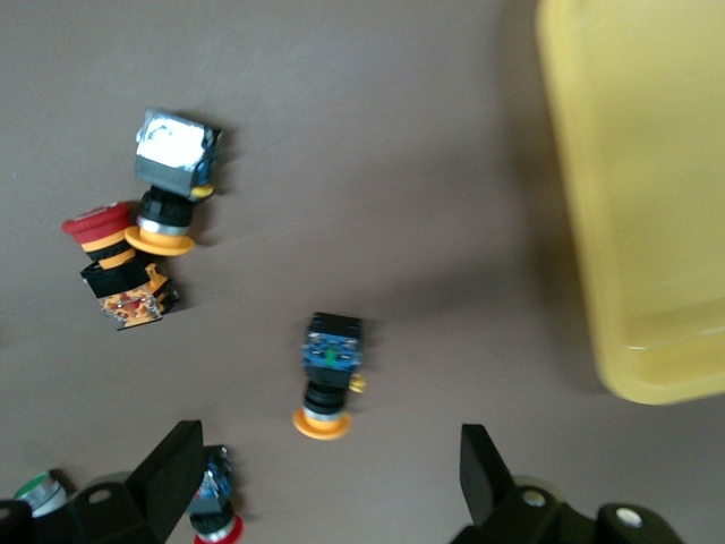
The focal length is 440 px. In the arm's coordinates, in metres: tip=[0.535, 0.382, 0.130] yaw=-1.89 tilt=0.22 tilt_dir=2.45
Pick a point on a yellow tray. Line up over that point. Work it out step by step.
Yellow tray: pixel (636, 68)
Spot straight below the gripper: (362, 299)
Offset right in the image ≈ 0.151 m
Offset up in the image ≈ 0.138 m
Image right, in the arm's axes = (cos(yaw), sin(yaw)) = (cos(-1.89), sin(-1.89)) = (-0.314, -0.949)
Image up, in the arm's axes = (-sin(yaw), cos(yaw)) = (0.949, -0.314)
Move = offset right × image right + offset up × image up = 0.151 × (-0.314, -0.949) + 0.138 × (0.949, -0.314) = (0.084, -0.187) m
New position = tip + move = (0.535, 0.382) + (0.084, -0.187) = (0.619, 0.195) m
Length of the move = √(0.084² + (-0.187)²) = 0.205 m
Already lined up (within 0.02 m)? 0.205 ≥ 0.02, so no
